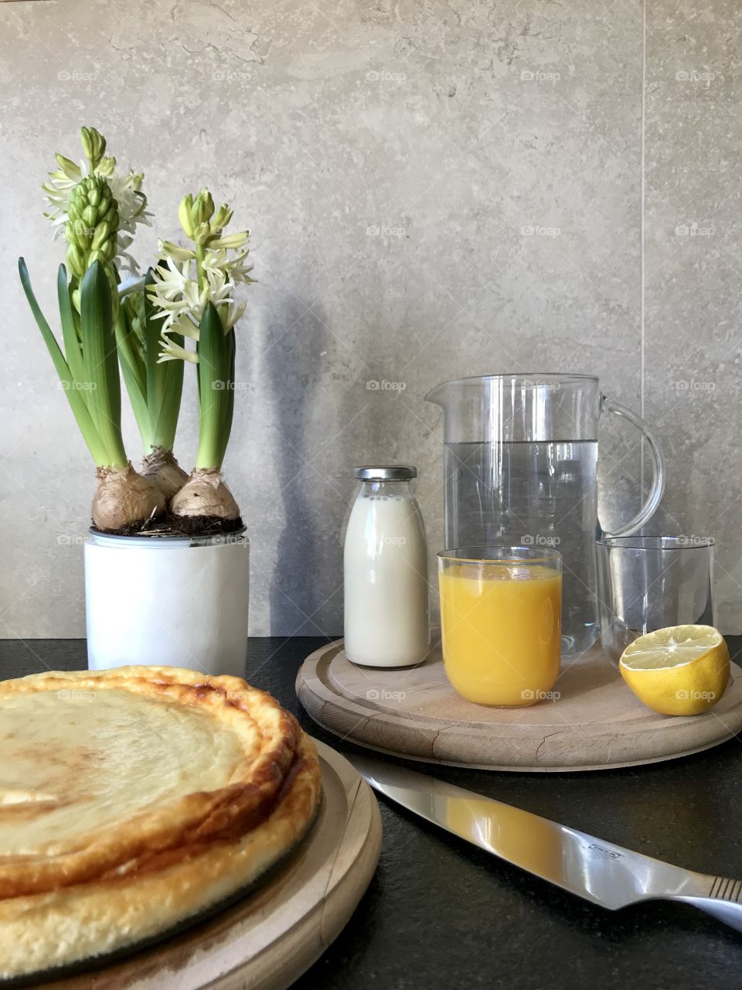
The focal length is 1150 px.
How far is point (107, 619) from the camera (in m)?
0.804
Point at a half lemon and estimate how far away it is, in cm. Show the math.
Location: (678, 668)
Edge pixels: (621, 671), (728, 667)
Size in pixels = sqrt((728 - 621)^2 + (671 - 667)^2) = 107 px
True size ≈ 6.9 cm
Distance from the camera = focal length * true size / size in pixels = 1150 * 6.9 / 107 = 74.2 cm
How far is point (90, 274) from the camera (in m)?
0.780
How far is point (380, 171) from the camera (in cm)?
96.8
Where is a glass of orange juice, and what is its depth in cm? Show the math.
Location: (502, 622)
Edge pixels: (495, 547), (508, 705)
Size in pixels = sqrt((508 - 495)^2 + (705 - 547)^2) = 159 px
True size ≈ 10.6 cm
Distance from the camera = focal length * true size / size in pixels = 1150 * 10.6 / 159 = 76.7 cm
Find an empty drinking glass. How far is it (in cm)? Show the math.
Location: (652, 586)
Edge pixels: (600, 616), (713, 551)
Size in pixels = sqrt((713 - 600)^2 + (616 - 551)^2) = 130 px
True size ≈ 9.0 cm
Distance from the camera = focal length * true size / size in pixels = 1150 * 9.0 / 130 = 79.6 cm
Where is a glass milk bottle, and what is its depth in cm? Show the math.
Location: (387, 571)
Edge pixels: (385, 466), (387, 667)
Size in pixels = sqrt((387 - 385)^2 + (667 - 466)^2) = 201 px
True size ≈ 14.8 cm
Distance from the camera = focal length * true size / size in pixels = 1150 * 14.8 / 201 = 84.7 cm
